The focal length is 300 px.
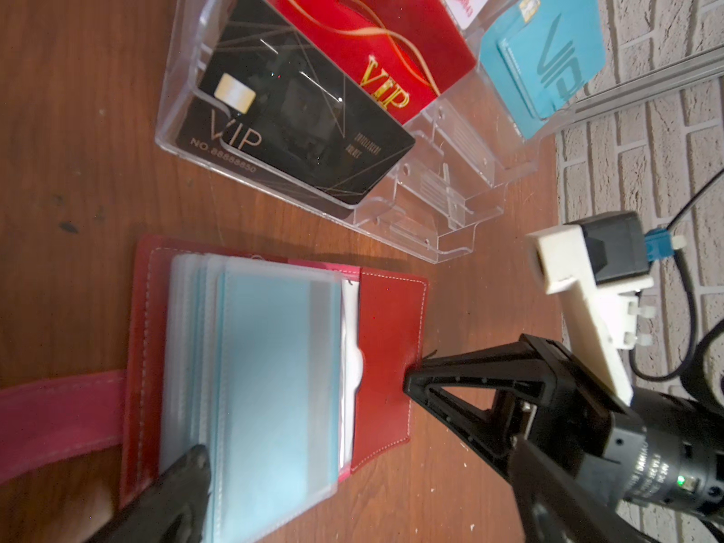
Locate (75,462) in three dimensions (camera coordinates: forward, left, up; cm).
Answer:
(8.7, 8.4, -5.2)

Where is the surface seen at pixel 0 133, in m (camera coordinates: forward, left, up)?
(0.083, 0.097, 0.035)

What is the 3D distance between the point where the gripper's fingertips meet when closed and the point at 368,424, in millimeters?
80

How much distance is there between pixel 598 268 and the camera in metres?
0.149

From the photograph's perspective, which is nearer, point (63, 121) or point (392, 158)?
point (63, 121)

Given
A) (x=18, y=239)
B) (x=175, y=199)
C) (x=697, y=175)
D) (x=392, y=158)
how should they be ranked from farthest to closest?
(x=697, y=175) → (x=392, y=158) → (x=175, y=199) → (x=18, y=239)

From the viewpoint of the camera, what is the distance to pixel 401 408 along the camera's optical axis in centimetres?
19.2

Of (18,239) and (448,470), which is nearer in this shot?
(18,239)

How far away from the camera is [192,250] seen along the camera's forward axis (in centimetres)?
11.6

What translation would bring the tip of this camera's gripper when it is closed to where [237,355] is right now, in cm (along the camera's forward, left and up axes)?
(1.3, 4.2, 2.7)

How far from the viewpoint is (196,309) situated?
0.320 feet

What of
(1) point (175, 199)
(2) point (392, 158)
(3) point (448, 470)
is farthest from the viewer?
(3) point (448, 470)

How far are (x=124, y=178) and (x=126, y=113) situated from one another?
21mm

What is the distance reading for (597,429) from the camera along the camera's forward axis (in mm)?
139

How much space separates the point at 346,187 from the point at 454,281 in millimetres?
159

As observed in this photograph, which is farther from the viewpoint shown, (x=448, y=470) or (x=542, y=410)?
(x=448, y=470)

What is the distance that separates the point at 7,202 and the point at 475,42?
0.180 meters

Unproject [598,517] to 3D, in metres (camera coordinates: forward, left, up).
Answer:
(0.061, -0.049, -0.047)

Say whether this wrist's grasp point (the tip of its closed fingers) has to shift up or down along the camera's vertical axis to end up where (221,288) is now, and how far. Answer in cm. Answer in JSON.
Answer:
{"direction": "up", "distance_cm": 4.9}

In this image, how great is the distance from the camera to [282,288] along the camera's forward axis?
0.120 meters

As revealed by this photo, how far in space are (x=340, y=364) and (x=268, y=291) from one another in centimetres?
5.0

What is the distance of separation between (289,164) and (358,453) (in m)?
0.141

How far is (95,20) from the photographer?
10.1 cm

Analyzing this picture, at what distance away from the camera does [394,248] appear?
21.1cm

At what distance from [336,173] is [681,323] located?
0.699 meters

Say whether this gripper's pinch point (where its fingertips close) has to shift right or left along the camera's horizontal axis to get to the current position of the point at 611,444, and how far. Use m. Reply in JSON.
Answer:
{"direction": "right", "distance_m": 0.111}

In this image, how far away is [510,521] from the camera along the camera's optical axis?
33.7cm
